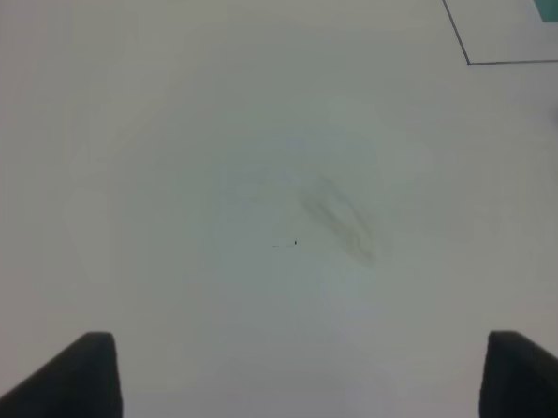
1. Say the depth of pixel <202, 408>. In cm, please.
Approx. 34.1cm
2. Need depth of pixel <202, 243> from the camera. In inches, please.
Approx. 16.0in
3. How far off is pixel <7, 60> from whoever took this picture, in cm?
Approx. 51.6cm
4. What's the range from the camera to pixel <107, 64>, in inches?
Approx. 20.1in
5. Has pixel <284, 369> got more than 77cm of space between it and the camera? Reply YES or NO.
NO
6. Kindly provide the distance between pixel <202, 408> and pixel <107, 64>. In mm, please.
Approx. 319mm
